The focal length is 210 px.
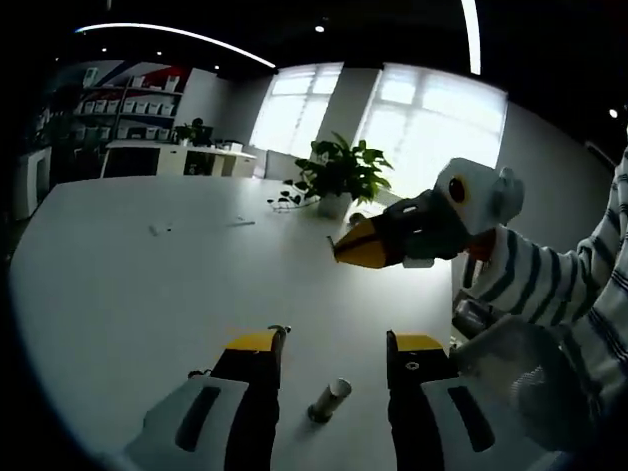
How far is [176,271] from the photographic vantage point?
29.5cm

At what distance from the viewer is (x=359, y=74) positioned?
2.355 meters

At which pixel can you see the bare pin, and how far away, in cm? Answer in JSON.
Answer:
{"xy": [330, 399], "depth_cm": 13.7}

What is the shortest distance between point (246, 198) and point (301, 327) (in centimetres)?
63.0

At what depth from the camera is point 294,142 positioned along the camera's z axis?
10.717 ft

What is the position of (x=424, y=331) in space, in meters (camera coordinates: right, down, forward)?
(0.206, 0.183, 0.334)

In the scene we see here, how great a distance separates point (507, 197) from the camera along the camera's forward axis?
12.5cm

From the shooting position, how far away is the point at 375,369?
23.5 centimetres

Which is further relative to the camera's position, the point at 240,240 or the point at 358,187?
the point at 358,187

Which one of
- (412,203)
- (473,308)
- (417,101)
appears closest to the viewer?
(412,203)

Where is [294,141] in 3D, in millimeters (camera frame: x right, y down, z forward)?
(-341, -1547, 3265)

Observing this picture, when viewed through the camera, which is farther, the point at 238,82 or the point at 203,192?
the point at 238,82

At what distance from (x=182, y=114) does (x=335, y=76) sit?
3383 mm

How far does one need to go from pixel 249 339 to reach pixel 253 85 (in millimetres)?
5195

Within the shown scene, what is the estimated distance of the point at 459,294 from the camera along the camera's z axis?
106.8 centimetres

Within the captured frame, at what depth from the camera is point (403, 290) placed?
46.9cm

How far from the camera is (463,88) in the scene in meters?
1.645

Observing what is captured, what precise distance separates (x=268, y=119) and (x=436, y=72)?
3.026 m
